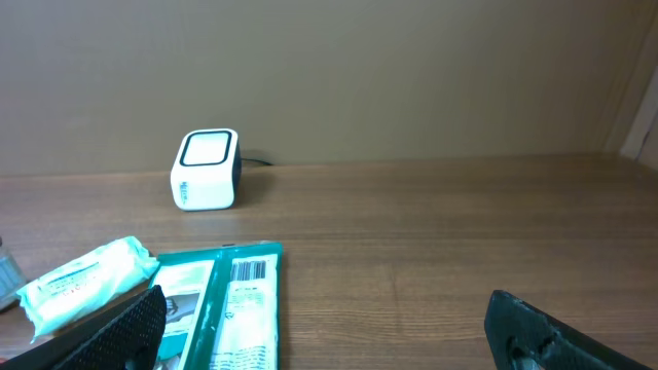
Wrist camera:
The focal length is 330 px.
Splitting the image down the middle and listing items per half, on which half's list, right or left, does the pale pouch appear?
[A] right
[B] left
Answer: [B]
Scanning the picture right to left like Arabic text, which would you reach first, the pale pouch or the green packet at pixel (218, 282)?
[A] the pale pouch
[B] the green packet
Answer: [B]
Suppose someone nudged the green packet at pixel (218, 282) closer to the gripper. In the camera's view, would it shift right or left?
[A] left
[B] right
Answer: [B]
